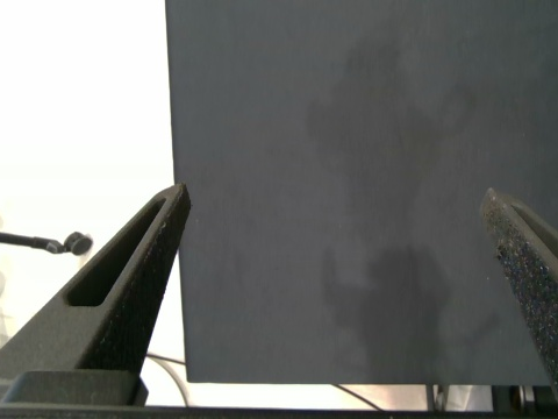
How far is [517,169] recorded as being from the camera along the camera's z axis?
37.1 cm

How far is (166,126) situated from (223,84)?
9.5cm

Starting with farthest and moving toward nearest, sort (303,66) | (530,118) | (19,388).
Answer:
1. (303,66)
2. (530,118)
3. (19,388)

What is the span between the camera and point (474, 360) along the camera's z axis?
1.233 ft

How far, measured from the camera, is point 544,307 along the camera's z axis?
0.086m

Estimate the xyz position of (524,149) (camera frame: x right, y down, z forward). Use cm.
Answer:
(25.3, -6.2, 36.9)

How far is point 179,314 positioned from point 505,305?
0.372 meters

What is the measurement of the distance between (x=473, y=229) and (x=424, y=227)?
1.94 inches

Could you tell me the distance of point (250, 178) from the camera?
456mm

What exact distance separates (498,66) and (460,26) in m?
0.060

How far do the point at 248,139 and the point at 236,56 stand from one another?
10.5cm

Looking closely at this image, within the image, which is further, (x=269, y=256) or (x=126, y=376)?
(x=269, y=256)

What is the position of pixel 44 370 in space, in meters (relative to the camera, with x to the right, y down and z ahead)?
(-0.042, 0.029, 0.070)

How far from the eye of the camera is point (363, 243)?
16.35 inches

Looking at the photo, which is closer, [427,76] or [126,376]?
[126,376]

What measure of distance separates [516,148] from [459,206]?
8.2 cm

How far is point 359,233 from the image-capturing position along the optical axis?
0.417 meters

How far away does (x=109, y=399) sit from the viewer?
0.222 feet

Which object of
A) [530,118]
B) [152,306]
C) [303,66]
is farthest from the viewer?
[303,66]

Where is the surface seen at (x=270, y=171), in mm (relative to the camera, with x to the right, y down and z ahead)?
(-9, -45, 449)

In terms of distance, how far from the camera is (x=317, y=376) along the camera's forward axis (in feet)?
1.392

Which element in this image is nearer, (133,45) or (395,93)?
(395,93)

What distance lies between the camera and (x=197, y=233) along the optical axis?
18.71 inches
